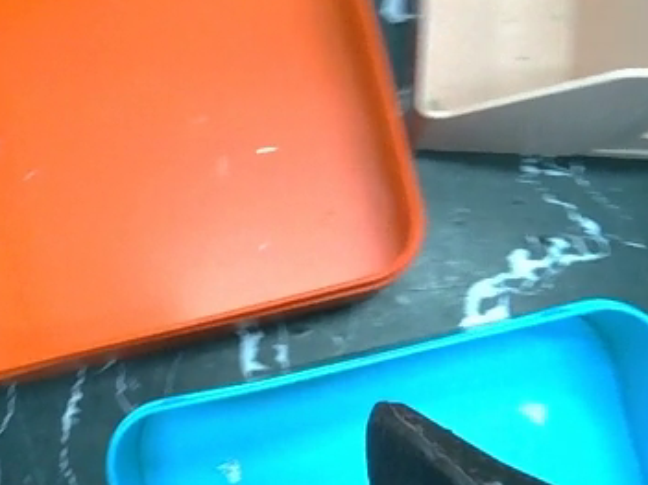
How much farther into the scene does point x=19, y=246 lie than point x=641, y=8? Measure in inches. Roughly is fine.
2 in.
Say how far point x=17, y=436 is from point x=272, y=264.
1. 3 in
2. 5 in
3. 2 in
2
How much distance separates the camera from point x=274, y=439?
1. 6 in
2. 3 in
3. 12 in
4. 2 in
3
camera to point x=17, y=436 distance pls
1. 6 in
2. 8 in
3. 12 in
3
